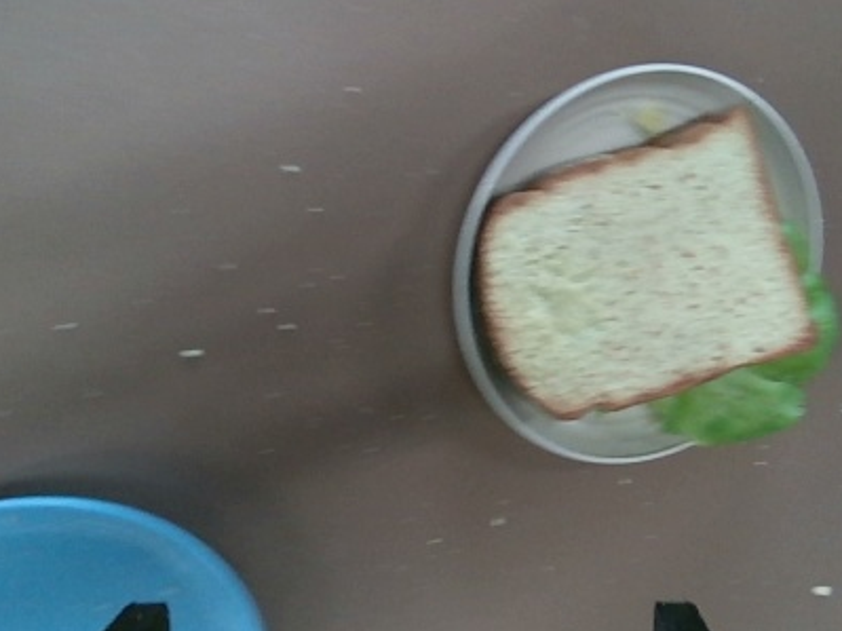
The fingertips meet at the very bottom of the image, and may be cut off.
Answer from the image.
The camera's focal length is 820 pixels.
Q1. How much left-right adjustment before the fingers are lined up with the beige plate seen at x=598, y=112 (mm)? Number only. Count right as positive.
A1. 72

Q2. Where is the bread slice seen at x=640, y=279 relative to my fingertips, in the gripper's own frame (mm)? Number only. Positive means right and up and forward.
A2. (87, 58, 205)

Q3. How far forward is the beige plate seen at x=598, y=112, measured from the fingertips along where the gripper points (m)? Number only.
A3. 0.236

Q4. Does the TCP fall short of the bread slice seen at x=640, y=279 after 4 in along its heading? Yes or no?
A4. Yes

